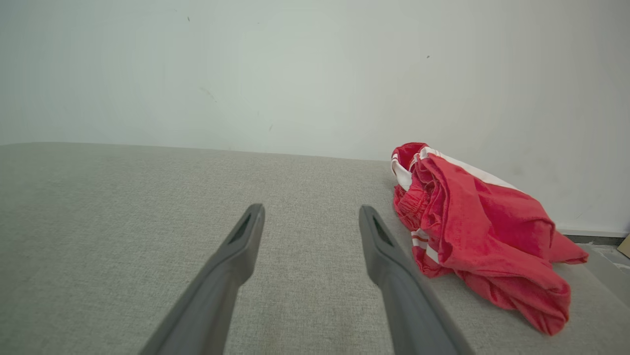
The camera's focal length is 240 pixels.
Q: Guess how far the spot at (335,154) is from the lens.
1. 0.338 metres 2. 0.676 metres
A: 2. 0.676 metres
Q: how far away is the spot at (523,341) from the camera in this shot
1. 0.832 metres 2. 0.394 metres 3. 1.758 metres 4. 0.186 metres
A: 4. 0.186 metres
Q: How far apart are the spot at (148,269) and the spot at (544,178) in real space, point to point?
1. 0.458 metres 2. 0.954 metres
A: 2. 0.954 metres
